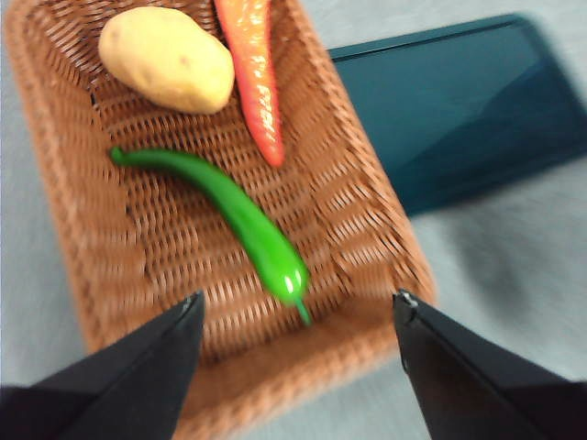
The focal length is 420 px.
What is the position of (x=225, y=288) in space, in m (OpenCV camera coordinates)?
(-0.052, 0.047, 0.288)

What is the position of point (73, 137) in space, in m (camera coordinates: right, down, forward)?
(-0.142, -0.052, 0.263)

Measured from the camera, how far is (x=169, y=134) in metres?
0.316

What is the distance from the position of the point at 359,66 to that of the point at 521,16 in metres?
0.210

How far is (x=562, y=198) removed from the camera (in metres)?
0.377

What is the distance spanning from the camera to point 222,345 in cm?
27.5

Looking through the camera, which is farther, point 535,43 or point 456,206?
point 535,43

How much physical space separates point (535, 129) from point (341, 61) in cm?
19.3

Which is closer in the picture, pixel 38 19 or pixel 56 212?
pixel 56 212

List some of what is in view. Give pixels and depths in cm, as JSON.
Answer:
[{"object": "wicker basket", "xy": [367, 230], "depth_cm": 28.4}, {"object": "carrot", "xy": [257, 83], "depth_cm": 30.2}, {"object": "pepper", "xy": [234, 216], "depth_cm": 27.9}, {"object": "potato", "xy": [167, 59], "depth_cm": 27.2}]

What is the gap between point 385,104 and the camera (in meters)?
0.371

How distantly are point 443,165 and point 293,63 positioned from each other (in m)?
0.155

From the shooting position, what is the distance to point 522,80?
1.351 feet

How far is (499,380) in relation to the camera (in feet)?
0.259

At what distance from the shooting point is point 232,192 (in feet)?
0.929

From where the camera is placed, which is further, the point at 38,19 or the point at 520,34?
the point at 520,34

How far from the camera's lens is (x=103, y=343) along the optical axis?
217 mm
